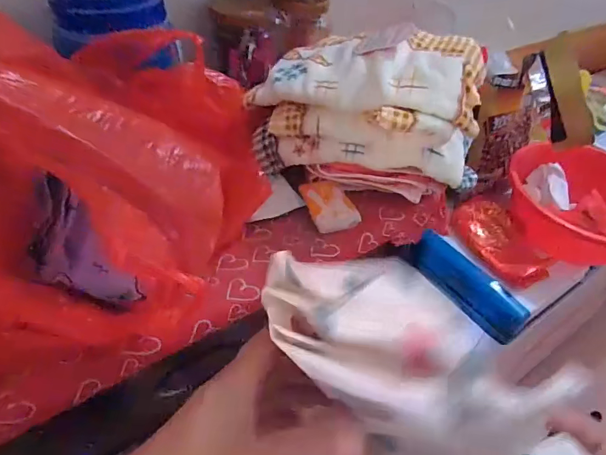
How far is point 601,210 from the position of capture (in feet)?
2.47

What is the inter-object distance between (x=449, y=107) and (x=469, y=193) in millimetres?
451

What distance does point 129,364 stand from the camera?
396mm

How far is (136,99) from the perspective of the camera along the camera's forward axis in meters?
0.47

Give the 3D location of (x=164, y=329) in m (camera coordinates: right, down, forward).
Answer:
(-0.133, 0.099, 0.404)

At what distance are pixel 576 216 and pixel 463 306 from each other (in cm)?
28.5

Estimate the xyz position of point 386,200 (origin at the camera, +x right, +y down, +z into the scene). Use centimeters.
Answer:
(11.0, -3.4, 53.6)

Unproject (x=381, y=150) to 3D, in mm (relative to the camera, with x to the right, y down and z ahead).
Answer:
(96, -92, 498)

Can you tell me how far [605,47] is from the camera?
1.59 m

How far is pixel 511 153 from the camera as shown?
2.704 ft

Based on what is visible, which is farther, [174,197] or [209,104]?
[209,104]

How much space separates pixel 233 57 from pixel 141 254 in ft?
1.42

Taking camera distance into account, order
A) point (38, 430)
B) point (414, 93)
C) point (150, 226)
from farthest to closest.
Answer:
1. point (414, 93)
2. point (38, 430)
3. point (150, 226)

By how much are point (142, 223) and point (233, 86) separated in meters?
0.27

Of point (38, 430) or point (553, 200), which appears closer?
point (38, 430)

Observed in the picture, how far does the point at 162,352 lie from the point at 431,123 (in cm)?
35.9

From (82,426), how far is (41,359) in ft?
0.23

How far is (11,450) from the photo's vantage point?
0.35 meters

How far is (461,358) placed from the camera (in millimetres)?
171

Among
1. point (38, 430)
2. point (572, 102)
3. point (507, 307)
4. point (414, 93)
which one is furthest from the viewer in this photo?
point (572, 102)

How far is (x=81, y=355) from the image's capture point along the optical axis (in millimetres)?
381

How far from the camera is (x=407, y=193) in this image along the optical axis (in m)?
0.52

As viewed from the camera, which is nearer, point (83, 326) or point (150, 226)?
point (150, 226)
